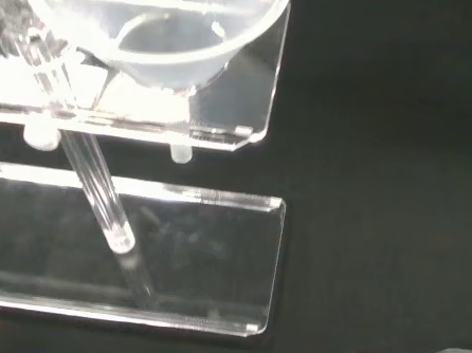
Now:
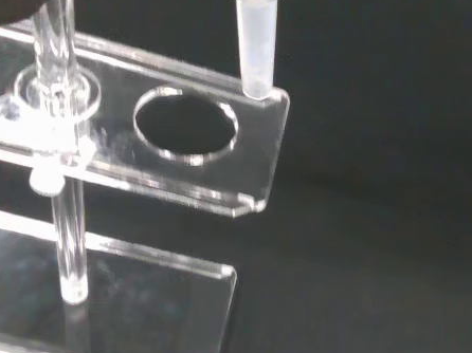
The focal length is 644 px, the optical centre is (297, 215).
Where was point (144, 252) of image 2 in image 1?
[186, 192]
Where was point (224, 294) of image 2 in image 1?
[275, 228]
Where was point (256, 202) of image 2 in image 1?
[255, 133]
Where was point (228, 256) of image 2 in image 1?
[278, 184]
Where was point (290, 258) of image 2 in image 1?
[344, 181]
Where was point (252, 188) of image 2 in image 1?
[251, 118]
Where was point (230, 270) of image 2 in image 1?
[278, 201]
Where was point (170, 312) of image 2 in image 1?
[221, 252]
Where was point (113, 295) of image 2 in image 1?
[162, 240]
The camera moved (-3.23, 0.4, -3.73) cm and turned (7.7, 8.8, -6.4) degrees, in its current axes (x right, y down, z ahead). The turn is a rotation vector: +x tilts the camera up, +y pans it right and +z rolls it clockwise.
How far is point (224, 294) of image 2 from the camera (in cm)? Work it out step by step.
Match in image 1: (275, 228)
Lens distortion: small
Without the rotation = (275, 228) rotated by (-7.7, -8.8, 6.4) degrees = (168, 308)
Shift in x = 168 - 224 = -56 px
Pixels from centre = 168 - 297 = -129 px
Depth = (focal length * move right - pixels from centre * move ahead) / shift = (644 * (-3.23) - (-129) * (-3.73)) / (-56) = (-2080.12 - 481.17) / (-56) = -2561.29 / (-56) = 45.7 cm
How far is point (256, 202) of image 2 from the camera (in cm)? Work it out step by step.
Match in image 1: (255, 133)
Lens distortion: small
Without the rotation = (255, 133) rotated by (-7.7, -8.8, 6.4) degrees = (159, 209)
Shift in x = 159 - 256 = -97 px
Pixels from centre = 159 - 297 = -138 px
Depth = (focal length * move right - pixels from centre * move ahead) / shift = (644 * (-3.23) - (-138) * (-3.73)) / (-97) = (-2080.12 - 514.74) / (-97) = -2594.86 / (-97) = 26.8 cm
